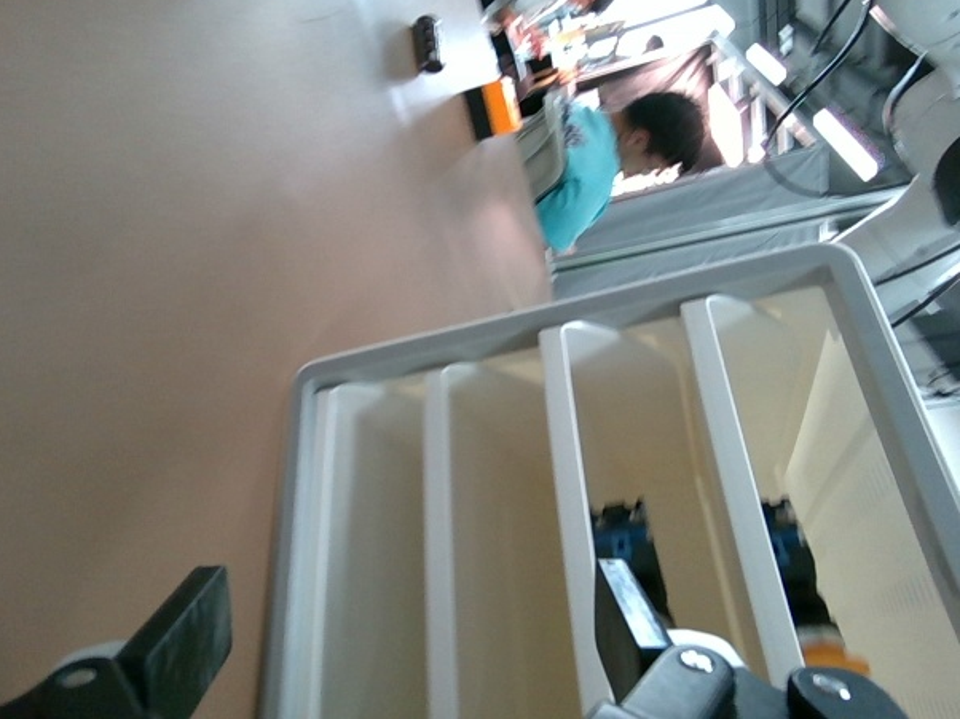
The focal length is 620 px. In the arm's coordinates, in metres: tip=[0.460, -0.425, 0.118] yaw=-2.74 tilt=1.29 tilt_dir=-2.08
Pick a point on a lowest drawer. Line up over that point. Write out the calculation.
Lowest drawer: pixel (378, 560)
Where the gripper would land: (62, 606)
Error right in the picture ≈ 0.180 m
Error up in the picture ≈ 0.047 m
Picture right, in the arm's axes = (cos(yaw), sin(yaw)) = (cos(-2.74), sin(-2.74)) = (-0.920, -0.391)
Picture up, in the arm's axes = (-sin(yaw), cos(yaw)) = (0.391, -0.920)
Move = error right × picture right + error up × picture up = 0.180 × (-0.920, -0.391) + 0.047 × (0.391, -0.920) = (-0.147, -0.114) m
New position = tip + move = (0.460, -0.425) + (-0.147, -0.114) = (0.313, -0.539) m
Distance to move = √((-0.147)² + (-0.114)²) = 0.186 m
Already lined up (within 0.02 m)? 0.186 ≥ 0.02, so no
